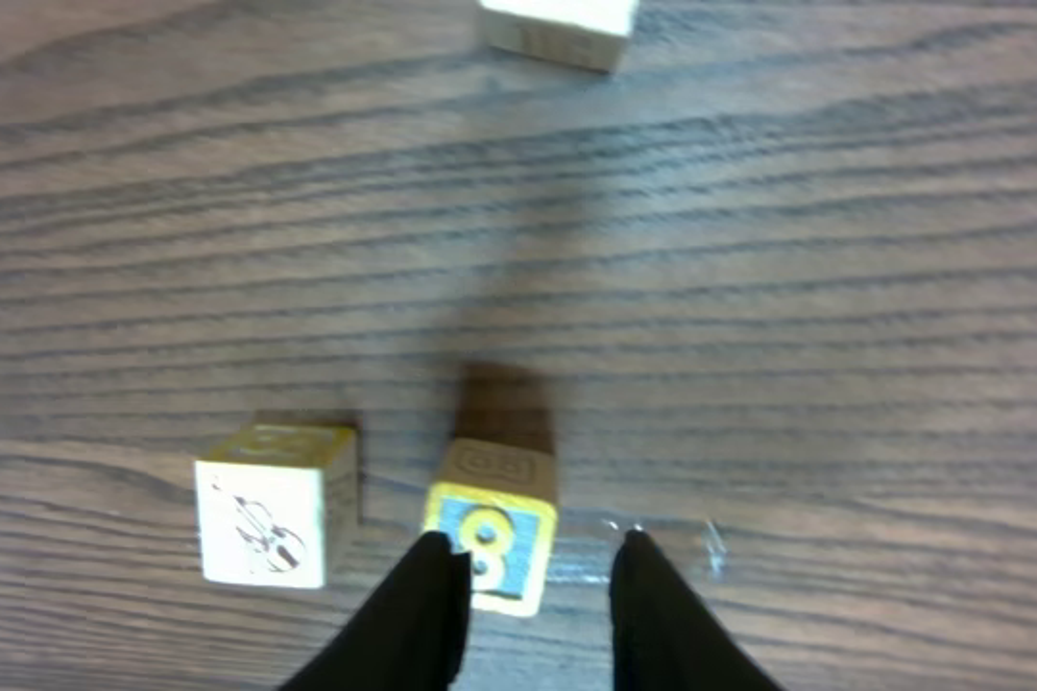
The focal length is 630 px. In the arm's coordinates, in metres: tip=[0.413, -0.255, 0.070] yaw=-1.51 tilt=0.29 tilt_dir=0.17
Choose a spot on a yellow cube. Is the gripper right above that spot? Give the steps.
Yellow cube: pixel (492, 538)
Spot straight below the gripper: (523, 426)
Offset right in the image ~ -0.006 m
Offset up in the image ~ -0.017 m
Image right, in the arm's axes = (cos(yaw), sin(yaw)) = (cos(-1.51), sin(-1.51)) = (0.061, -0.998)
Image up, in the arm's axes = (-sin(yaw), cos(yaw)) = (0.998, 0.061)
Move = offset right * image right + offset up * image up = -0.006 * (0.061, -0.998) + (-0.017) * (0.998, 0.061) = (-0.017, 0.005) m
New position = tip + move = (0.413, -0.255) + (-0.017, 0.005) = (0.396, -0.250) m
Distance to move = sqrt((-0.017)**2 + 0.005**2) = 0.018 m
Lined up (within 0.02 m)? 0.018 < 0.02, so yes
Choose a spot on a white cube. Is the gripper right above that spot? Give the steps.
White cube: pixel (267, 517)
Spot straight below the gripper: (523, 426)
Offset right in the image ~ -0.058 m
Offset up in the image ~ -0.014 m
Image right, in the arm's axes = (cos(yaw), sin(yaw)) = (cos(-1.51), sin(-1.51)) = (0.061, -0.998)
Image up, in the arm's axes = (-sin(yaw), cos(yaw)) = (0.998, 0.061)
Move = offset right * image right + offset up * image up = -0.058 * (0.061, -0.998) + (-0.014) * (0.998, 0.061) = (-0.018, 0.057) m
New position = tip + move = (0.413, -0.255) + (-0.018, 0.057) = (0.395, -0.198) m
Distance to move = sqrt((-0.018)**2 + 0.057**2) = 0.060 m
Lined up (within 0.02 m)? 0.060 >= 0.02, so no
